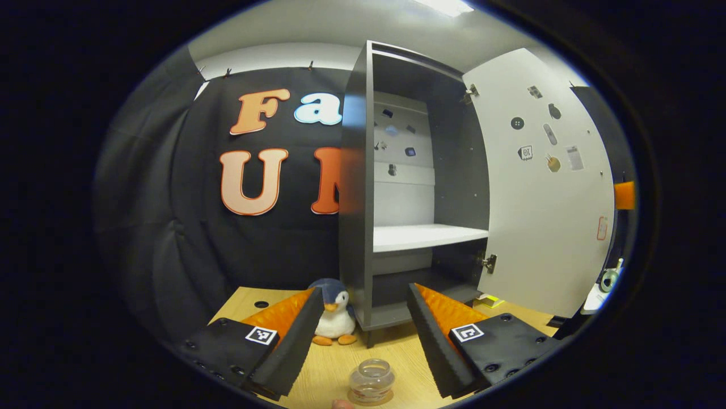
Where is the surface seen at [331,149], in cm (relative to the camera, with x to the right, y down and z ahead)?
(-12.6, -27.5, 71.4)

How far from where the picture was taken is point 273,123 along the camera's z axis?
66.9 centimetres

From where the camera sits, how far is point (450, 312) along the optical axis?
9.0cm

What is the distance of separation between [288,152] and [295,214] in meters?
0.29

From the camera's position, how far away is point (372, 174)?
296mm

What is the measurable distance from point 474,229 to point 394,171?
0.36 m

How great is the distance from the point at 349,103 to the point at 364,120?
26.0 centimetres

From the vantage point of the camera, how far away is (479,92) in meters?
0.36

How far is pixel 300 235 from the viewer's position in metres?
0.69

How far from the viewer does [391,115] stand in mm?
644

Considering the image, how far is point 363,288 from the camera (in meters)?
0.31

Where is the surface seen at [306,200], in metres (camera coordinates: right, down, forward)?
(-0.220, -0.032, 0.698)

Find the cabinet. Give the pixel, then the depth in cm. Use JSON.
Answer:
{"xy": [363, 187], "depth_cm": 31.2}

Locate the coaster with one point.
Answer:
(389, 396)

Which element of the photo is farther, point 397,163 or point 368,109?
point 397,163

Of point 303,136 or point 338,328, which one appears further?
point 303,136

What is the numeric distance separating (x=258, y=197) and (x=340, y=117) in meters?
0.55

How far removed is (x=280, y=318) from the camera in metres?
0.09

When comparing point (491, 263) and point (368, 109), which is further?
point (491, 263)
